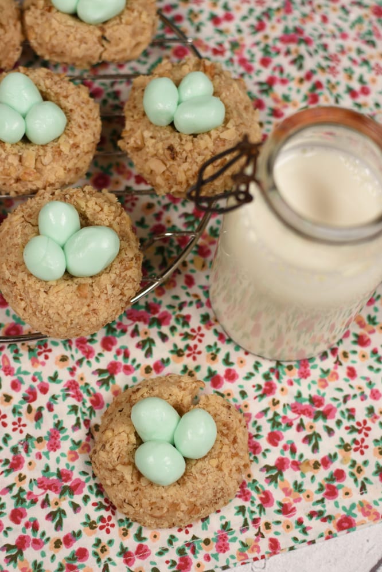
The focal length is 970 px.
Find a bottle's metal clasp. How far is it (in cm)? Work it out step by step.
Position in the image: (237, 178)
Endpoints: (201, 210), (259, 143)
Apparent size = √((259 - 201)² + (210 - 143)²) = 89 px
Actual size ≈ 2.9 cm
Distance = focal length × actual size / apparent size = 970 × 2.9 / 89 = 31.6 cm
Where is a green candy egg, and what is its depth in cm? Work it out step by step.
Position in the image: (90, 250)
Endpoints: (66, 267), (116, 232)
Apparent size = √((116 - 66)² + (267 - 232)²) = 61 px
Actual size ≈ 2.2 cm
Distance = focal length × actual size / apparent size = 970 × 2.2 / 61 = 35.0 cm
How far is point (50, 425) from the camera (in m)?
0.401
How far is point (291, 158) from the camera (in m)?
0.331
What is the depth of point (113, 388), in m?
0.410
